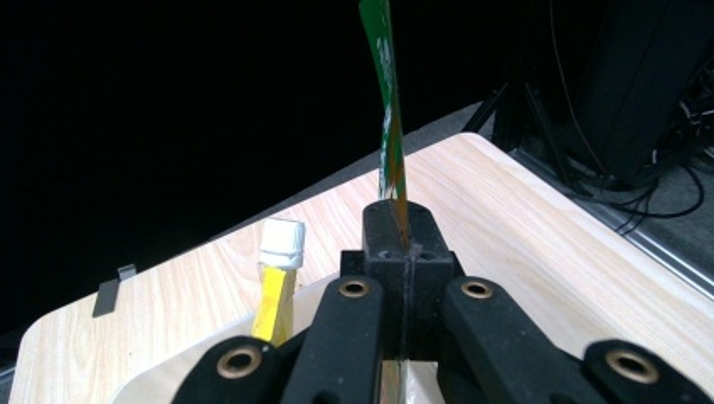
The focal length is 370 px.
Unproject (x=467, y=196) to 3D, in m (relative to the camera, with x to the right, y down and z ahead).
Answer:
(0.135, -0.007, 0.447)

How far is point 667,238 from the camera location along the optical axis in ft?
3.781

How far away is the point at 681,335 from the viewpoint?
30.4cm

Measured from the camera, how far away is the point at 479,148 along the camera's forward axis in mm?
505

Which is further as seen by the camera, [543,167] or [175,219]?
[543,167]

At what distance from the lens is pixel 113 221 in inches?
31.64

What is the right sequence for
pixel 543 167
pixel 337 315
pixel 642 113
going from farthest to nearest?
pixel 543 167 → pixel 642 113 → pixel 337 315

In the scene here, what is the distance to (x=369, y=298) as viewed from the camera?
6.8 cm

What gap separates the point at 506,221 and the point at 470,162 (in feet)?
0.354

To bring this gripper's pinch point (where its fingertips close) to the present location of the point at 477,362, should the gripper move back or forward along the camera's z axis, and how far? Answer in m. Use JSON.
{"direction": "back", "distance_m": 0.055}

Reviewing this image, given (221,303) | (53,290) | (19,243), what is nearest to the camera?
(221,303)

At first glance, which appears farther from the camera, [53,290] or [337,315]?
[53,290]

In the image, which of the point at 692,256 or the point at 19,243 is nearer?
the point at 19,243

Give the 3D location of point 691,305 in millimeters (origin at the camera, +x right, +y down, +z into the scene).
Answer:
(294, 91, 320)

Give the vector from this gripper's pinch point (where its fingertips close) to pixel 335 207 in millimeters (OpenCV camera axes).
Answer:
(-35, 1, 351)

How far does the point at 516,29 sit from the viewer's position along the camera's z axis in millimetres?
1171

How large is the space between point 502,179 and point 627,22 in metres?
0.906

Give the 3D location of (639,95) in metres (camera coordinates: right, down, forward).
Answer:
(0.825, -0.313, 1.062)

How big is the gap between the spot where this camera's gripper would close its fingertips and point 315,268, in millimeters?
303

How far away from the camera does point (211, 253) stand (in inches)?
17.23

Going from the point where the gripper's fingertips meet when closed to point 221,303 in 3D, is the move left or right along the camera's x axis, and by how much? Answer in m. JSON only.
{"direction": "left", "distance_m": 0.152}

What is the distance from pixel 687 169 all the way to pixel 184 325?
66.43 inches

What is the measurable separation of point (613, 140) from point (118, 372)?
4.605 ft

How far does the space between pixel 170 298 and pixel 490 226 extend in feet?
1.191

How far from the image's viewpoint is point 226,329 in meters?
0.265

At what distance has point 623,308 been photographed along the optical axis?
0.326 m

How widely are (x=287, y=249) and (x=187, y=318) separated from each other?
27.3cm
